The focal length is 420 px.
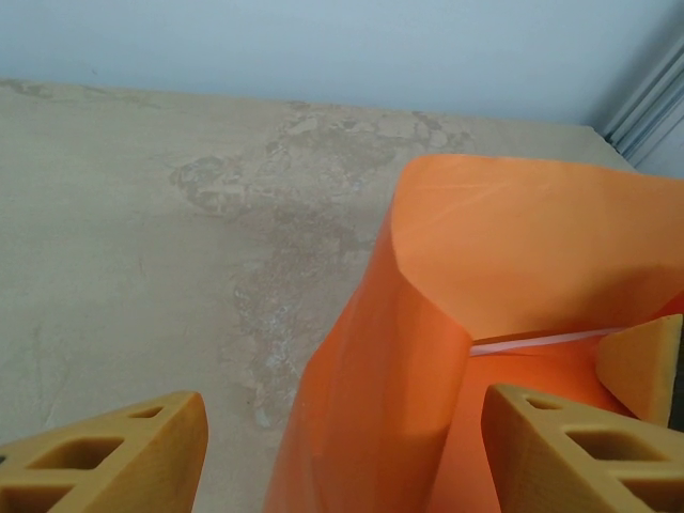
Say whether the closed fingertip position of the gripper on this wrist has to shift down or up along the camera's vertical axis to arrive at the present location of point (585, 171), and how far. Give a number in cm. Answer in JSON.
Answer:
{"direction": "up", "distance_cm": 6.0}

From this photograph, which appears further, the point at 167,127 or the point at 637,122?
the point at 637,122

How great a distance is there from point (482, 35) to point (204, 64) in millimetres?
380

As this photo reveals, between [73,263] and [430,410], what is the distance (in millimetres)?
299

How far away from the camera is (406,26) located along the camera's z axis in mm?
537

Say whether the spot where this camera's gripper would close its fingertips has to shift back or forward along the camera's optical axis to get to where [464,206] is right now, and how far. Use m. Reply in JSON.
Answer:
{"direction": "forward", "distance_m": 0.035}

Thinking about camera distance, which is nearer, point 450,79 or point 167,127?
point 167,127

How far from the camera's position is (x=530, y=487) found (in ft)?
0.237

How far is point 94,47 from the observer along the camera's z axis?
1.512ft

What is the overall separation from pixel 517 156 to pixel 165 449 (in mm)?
584

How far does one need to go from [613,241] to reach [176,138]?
382mm

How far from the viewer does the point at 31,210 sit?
312mm

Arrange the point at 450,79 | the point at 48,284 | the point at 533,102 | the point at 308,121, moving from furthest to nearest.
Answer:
the point at 533,102, the point at 450,79, the point at 308,121, the point at 48,284

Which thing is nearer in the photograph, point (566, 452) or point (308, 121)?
point (566, 452)

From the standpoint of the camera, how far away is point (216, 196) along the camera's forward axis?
371 millimetres

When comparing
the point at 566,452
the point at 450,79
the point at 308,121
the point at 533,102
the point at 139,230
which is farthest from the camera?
the point at 533,102

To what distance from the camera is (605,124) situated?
29.37 inches

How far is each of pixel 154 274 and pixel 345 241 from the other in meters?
0.160

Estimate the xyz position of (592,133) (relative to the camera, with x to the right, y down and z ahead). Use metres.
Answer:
(0.421, -0.199, 0.682)

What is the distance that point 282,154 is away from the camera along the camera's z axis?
1.422 feet

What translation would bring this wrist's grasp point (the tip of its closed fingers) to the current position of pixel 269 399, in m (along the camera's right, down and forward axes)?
(-0.044, 0.058, 0.171)

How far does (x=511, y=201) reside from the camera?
13.2 cm

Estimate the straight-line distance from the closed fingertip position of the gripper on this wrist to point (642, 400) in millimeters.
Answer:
98

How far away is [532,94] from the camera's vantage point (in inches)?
26.94

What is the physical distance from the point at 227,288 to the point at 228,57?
1.093 feet

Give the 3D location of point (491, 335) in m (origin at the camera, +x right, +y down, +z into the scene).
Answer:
(0.060, 0.032, 0.162)

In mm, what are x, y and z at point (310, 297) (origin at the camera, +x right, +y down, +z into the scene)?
(-21, 34, 325)
